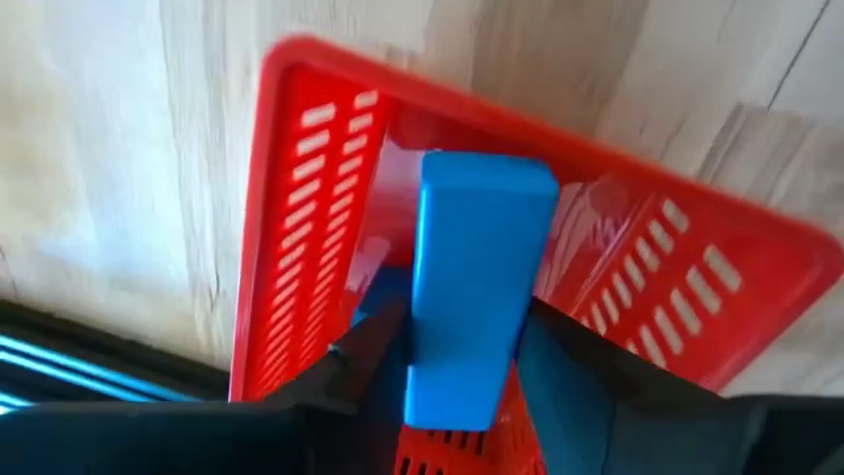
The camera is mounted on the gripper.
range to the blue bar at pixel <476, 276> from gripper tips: 2.8 centimetres
